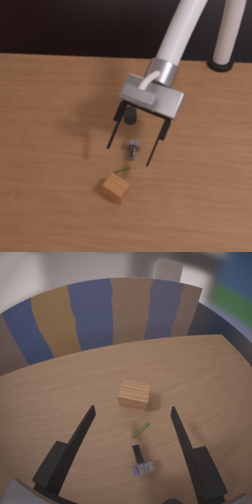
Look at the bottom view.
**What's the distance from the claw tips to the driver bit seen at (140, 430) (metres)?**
0.084 m.

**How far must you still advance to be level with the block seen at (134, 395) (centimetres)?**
6.2 cm.

